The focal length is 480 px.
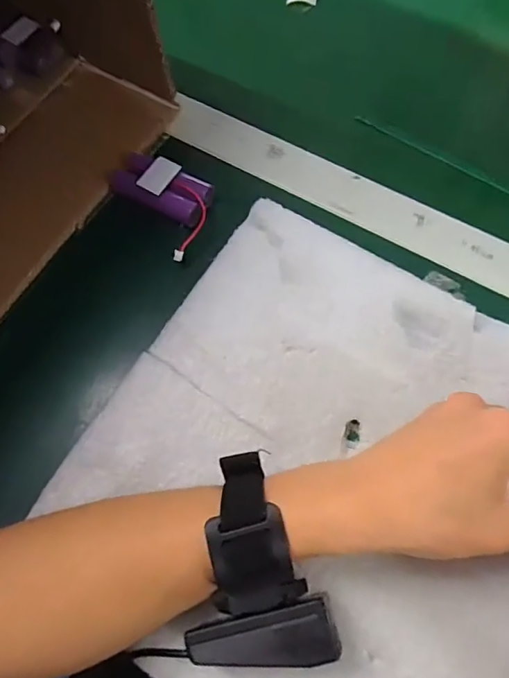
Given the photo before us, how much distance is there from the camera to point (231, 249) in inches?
13.23

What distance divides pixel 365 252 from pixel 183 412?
0.541 feet

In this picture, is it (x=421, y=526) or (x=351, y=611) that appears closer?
(x=421, y=526)

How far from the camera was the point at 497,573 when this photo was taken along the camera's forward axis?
0.258 meters

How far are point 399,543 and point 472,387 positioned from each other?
0.430 ft

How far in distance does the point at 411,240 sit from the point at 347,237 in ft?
0.162

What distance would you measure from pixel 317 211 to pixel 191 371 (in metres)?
0.151

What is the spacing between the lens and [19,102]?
1.289 ft

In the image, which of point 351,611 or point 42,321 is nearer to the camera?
point 351,611

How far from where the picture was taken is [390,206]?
1.185 feet

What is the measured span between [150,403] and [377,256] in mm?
182

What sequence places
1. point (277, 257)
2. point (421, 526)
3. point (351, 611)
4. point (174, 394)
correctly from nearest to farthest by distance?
point (421, 526), point (351, 611), point (174, 394), point (277, 257)

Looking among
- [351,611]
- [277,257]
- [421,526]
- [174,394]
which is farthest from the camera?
[277,257]

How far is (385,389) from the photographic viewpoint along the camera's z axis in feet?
0.990

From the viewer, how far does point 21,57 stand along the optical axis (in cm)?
38.8

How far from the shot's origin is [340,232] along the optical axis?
0.345 meters

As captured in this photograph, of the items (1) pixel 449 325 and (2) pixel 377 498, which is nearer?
(2) pixel 377 498

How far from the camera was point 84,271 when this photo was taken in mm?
346

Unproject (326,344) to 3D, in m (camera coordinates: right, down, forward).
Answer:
(0.047, 0.003, 0.312)

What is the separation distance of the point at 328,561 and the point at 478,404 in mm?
115

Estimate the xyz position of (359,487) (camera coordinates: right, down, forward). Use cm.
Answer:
(4.8, 6.8, 22.0)

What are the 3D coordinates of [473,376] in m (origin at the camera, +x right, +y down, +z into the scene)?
(0.139, 0.023, 0.304)

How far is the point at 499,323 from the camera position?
31.5 centimetres
